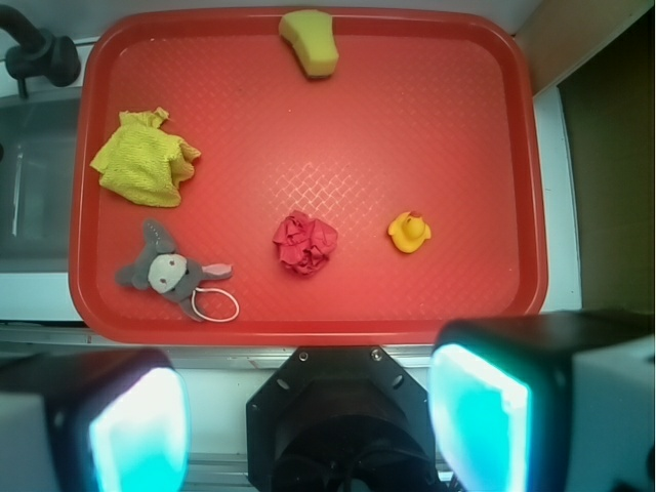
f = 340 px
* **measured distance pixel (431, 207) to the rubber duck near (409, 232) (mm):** 34
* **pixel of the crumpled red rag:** (304, 243)
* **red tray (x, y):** (410, 123)
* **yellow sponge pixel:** (310, 42)
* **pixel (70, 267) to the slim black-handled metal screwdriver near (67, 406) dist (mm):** Not visible
